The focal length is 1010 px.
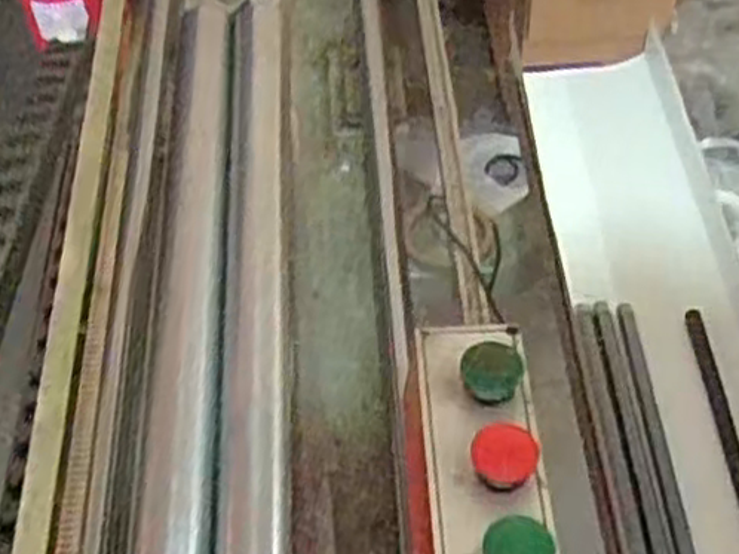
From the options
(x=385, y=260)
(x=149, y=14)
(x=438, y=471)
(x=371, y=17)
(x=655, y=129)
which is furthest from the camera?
(x=149, y=14)

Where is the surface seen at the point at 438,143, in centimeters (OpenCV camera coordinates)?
(7.6, -14.7, 112.4)

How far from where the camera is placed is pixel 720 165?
1.664 metres

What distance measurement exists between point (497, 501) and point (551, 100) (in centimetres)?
49.9

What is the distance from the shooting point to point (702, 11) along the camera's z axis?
1883 millimetres

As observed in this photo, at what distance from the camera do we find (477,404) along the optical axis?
629mm

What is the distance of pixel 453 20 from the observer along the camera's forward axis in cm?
186.9

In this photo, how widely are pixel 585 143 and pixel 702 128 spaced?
3.170ft

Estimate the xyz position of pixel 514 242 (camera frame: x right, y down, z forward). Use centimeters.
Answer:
(15.0, -3.5, 105.0)

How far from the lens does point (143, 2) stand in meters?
1.279

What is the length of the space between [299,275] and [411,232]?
0.674ft

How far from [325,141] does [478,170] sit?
0.952 metres

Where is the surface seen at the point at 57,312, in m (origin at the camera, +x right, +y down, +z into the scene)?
(-0.292, 0.033, 0.947)

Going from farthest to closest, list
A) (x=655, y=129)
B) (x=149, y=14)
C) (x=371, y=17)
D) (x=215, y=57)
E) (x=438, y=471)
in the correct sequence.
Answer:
(x=149, y=14) → (x=371, y=17) → (x=655, y=129) → (x=215, y=57) → (x=438, y=471)

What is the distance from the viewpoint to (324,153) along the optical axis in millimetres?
1052

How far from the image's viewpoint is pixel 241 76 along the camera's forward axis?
0.776 metres

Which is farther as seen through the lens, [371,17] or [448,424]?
[371,17]

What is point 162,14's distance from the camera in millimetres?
1225

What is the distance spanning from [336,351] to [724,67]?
4.458 feet

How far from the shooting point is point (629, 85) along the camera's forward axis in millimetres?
952

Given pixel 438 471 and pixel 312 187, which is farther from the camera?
pixel 312 187

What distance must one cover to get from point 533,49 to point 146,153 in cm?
102.9

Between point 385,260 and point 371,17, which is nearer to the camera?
point 385,260
